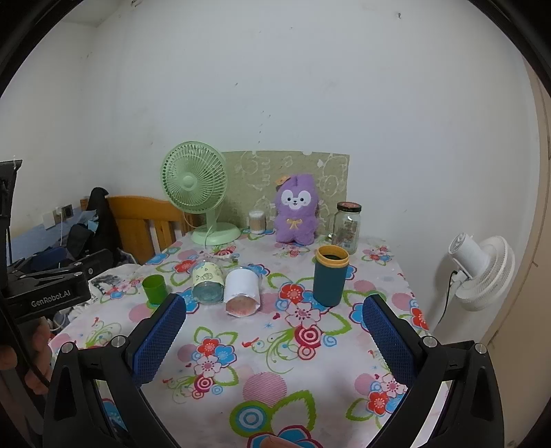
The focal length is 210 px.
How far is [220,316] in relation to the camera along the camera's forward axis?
1.213 ft

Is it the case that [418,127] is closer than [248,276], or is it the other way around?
[248,276]

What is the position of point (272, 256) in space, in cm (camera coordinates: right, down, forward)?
(-0.4, 6.0, 59.3)

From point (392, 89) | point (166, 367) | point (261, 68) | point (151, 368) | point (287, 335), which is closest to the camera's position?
point (151, 368)

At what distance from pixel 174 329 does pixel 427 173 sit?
2.658 ft

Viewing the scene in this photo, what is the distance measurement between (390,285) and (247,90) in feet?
2.438

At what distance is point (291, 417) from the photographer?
19.0 centimetres

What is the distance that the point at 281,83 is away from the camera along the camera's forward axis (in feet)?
1.911

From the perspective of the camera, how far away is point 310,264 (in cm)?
55.0

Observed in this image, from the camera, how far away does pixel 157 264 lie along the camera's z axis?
539 millimetres

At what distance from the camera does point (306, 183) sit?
2.171ft

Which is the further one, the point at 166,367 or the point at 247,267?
the point at 247,267

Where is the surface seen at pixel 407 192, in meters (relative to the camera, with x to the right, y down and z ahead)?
(0.467, -0.149, 0.624)

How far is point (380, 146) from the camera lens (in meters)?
0.594

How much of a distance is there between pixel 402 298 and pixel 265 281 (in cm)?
31.8

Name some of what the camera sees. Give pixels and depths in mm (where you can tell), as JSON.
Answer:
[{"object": "white fan", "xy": [481, 269]}, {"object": "green cup", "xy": [155, 288], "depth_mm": 373}]

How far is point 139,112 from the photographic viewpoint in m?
0.705

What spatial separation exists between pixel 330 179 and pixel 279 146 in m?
0.204
